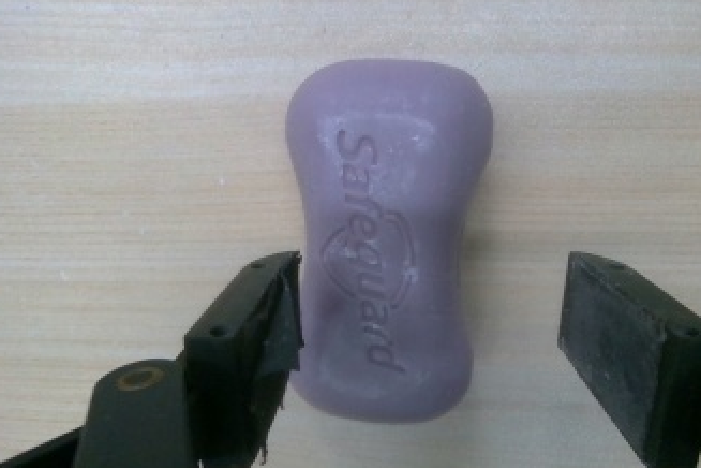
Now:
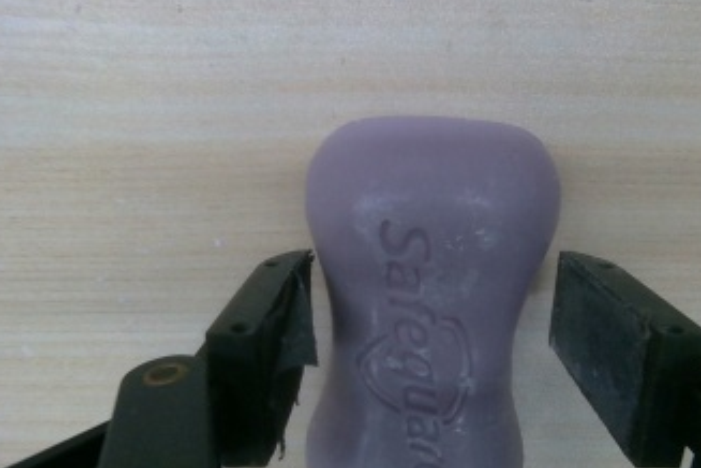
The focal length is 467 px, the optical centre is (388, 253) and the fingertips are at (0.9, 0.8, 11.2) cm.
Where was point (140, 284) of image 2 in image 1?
[158, 217]
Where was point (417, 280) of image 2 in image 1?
[366, 179]
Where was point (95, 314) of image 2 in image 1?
[121, 243]
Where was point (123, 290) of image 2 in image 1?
[144, 223]
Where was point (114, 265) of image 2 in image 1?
[139, 201]
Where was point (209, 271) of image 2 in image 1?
[213, 206]
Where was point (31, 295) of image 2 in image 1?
[71, 227]
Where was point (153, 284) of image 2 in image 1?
[168, 217]
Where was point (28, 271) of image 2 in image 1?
[71, 206]
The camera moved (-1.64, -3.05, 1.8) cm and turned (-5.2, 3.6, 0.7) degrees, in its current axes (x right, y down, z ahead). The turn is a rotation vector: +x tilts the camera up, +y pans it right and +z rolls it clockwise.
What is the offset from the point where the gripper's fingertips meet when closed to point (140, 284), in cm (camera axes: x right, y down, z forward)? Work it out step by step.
Match in image 1: (158, 217)
Lens distortion: small
Without the rotation = (158, 217) rotated by (5.2, -3.6, -0.7) degrees = (117, 175)
Parallax in y = 175 - 284 = -109 px
Pixels from centre = 175 - 253 = -78 px
Depth = (focal length * move down - pixels from centre * move ahead) / parallax = (467 * (-3.05) - (-78) * 1.8) / (-109) = (-1424.35 - (-140.4)) / (-109) = -1283.95 / (-109) = 11.8 cm
Right of the camera = (x - centre x) * depth / focal length = (140 - 388) * 11.8 / 467 = -6.3 cm
Down from the camera = (y - centre y) * depth / focal length = (284 - 253) * 11.8 / 467 = 0.8 cm
Offset = (right, down, depth) - fingertips = (-6.3, 0.8, 11.8) - (0.9, 0.8, 11.2) = (-7.2, 0.0, 0.6) cm
Between the fingers? no
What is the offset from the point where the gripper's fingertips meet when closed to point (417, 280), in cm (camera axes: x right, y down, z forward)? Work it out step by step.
Match in image 1: (366, 179)
Lens distortion: small
Without the rotation = (366, 179) rotated by (5.2, -3.6, -0.7) degrees = (335, 135)
Parallax in y = 135 - 280 = -145 px
Pixels from centre = 135 - 253 = -118 px
Depth = (focal length * move down - pixels from centre * move ahead) / parallax = (467 * (-3.05) - (-118) * 1.8) / (-145) = (-1424.35 - (-212.4)) / (-145) = -1211.95 / (-145) = 8.4 cm
Right of the camera = (x - centre x) * depth / focal length = (417 - 388) * 8.4 / 467 = 0.5 cm
Down from the camera = (y - centre y) * depth / focal length = (280 - 253) * 8.4 / 467 = 0.5 cm
Offset = (right, down, depth) - fingertips = (0.5, 0.5, 8.4) - (0.9, 0.8, 11.2) = (-0.4, -0.3, -2.8) cm
Between the fingers? maybe
